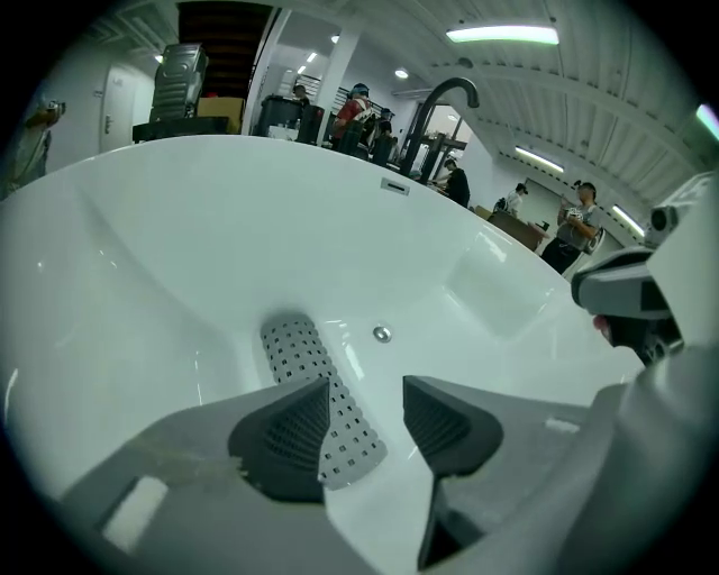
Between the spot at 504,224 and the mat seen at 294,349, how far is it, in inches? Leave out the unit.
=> 71.7
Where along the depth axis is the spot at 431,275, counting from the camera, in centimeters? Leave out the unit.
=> 76.2
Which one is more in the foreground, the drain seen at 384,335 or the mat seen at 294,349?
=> mat
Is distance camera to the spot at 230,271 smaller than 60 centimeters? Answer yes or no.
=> Yes.
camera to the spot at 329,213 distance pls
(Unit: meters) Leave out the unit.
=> 0.362
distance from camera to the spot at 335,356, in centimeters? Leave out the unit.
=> 46.4
